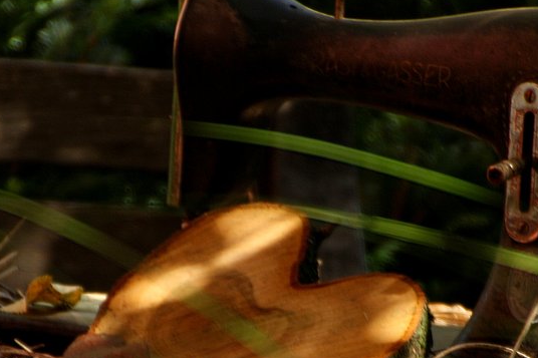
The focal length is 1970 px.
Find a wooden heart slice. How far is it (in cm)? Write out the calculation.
Position in the image: (256, 307)
Edge pixels: (106, 298), (423, 319)
Size in pixels = √((423 − 106)² + (319 − 298)²) = 318 px
Physical size ≈ 20.0 cm
Distance from the camera = focal length × physical size / size in pixels = 1970 × 20.0 / 318 = 123.9 cm
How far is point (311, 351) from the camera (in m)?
1.204
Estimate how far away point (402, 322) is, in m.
1.188
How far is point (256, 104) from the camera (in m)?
1.424
